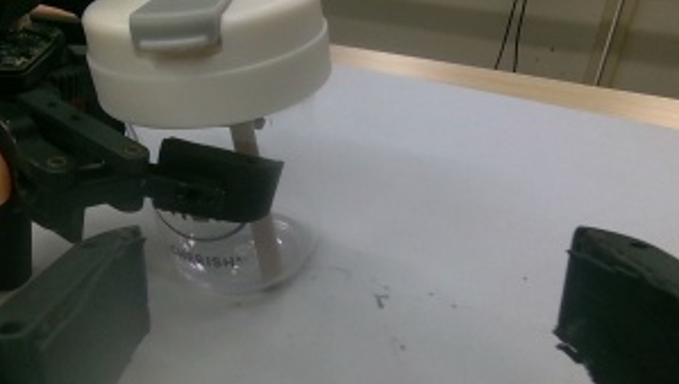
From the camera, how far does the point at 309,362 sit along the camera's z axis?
182 mm

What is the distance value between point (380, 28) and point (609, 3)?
613 millimetres

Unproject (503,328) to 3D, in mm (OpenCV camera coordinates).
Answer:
(64, 54, 197)

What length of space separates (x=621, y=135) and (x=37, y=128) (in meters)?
0.323

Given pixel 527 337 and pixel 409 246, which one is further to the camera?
pixel 409 246

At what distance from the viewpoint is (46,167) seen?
124mm

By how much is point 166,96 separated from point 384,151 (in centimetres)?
18.6

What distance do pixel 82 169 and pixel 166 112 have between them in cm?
2.9

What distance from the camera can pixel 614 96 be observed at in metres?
0.418

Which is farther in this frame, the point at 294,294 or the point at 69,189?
the point at 294,294

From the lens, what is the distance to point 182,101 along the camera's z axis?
145 mm

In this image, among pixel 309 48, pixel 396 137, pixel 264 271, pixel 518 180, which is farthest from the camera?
pixel 396 137

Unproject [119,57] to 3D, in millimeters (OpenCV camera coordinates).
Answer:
(-65, -39, 142)

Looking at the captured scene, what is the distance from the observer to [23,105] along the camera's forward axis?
148 mm

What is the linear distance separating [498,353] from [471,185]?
114 mm

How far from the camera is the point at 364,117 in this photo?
0.352 m

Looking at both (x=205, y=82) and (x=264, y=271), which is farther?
(x=264, y=271)

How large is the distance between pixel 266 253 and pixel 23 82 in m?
0.103

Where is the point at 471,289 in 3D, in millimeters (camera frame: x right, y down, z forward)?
(56, 42, 214)

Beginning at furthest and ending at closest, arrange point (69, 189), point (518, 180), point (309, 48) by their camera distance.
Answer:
point (518, 180) → point (309, 48) → point (69, 189)

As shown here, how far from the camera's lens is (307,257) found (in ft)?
0.734

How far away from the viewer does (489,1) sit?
1.391 metres

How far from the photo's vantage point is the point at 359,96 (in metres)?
0.378
